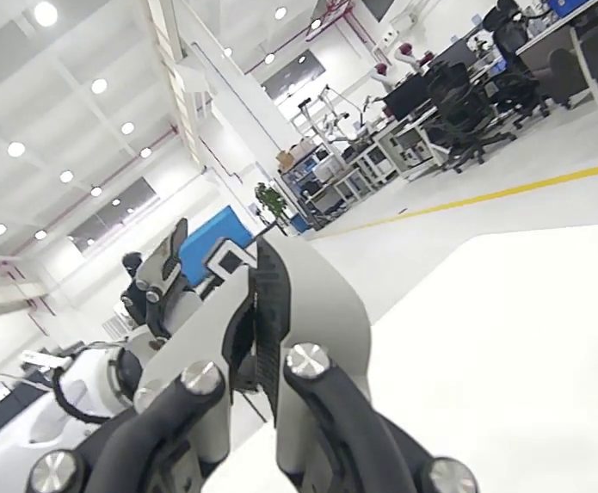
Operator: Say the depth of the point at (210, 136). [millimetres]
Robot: 5746 millimetres.
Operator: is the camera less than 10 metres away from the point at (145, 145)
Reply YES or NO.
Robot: YES.
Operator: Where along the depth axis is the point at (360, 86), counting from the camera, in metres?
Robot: 5.893 metres.
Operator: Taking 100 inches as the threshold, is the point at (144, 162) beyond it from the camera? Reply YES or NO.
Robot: YES.
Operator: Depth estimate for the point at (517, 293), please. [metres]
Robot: 0.424 metres.
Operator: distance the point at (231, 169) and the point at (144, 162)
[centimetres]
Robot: 123.9 centimetres.
